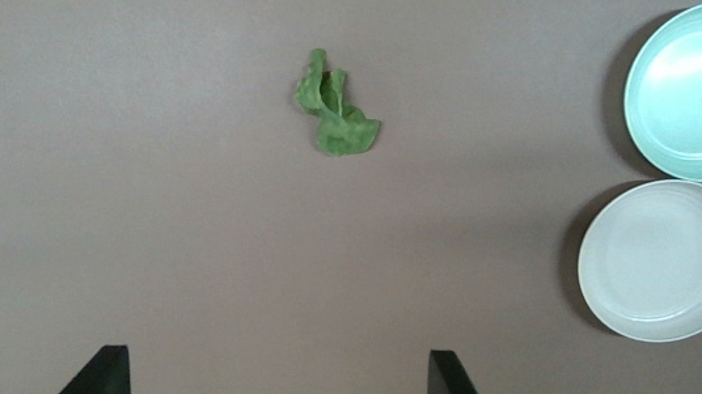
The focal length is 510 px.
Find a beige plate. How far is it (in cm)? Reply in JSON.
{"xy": [655, 261], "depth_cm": 60.9}
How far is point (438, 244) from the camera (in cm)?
62.2
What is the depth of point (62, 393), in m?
0.124
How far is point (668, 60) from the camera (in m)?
0.569
